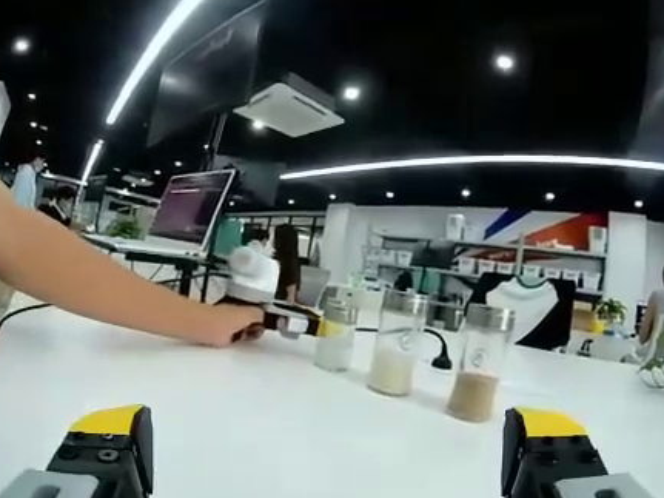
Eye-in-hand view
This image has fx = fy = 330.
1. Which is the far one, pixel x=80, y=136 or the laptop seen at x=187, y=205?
pixel x=80, y=136
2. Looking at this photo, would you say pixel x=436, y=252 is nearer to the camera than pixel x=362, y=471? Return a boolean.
false
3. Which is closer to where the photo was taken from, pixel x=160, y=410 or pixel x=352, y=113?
pixel x=160, y=410
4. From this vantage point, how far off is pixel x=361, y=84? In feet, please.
10.5
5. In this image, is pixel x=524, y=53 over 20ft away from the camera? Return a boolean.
false
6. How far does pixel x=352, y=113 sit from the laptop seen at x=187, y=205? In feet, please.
11.2
